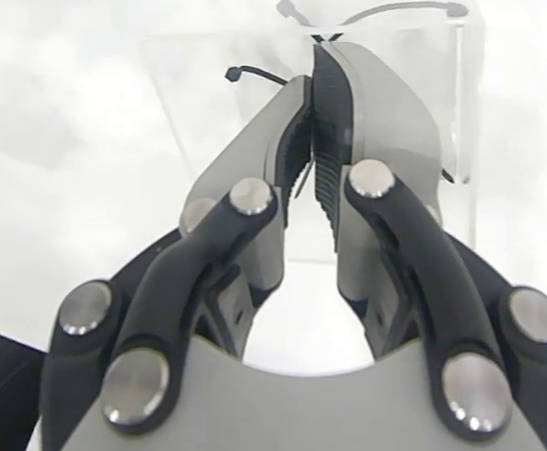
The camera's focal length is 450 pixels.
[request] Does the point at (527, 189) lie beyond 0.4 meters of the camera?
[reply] No.
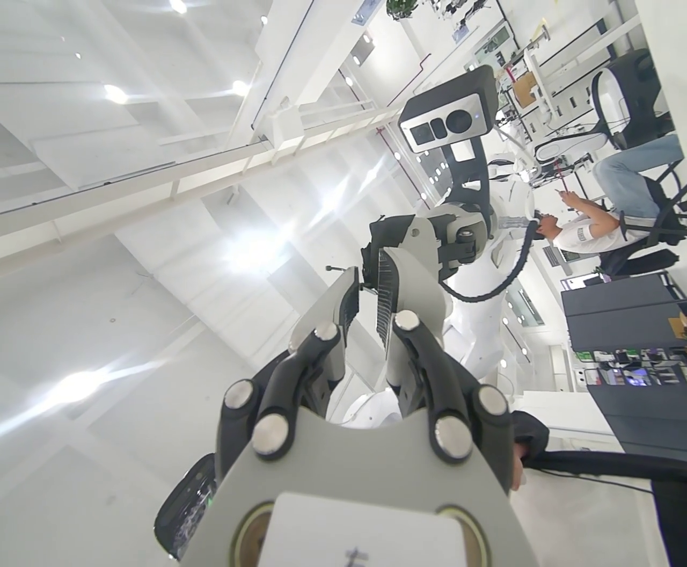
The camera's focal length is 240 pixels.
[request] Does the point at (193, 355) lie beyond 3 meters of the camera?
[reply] Yes.
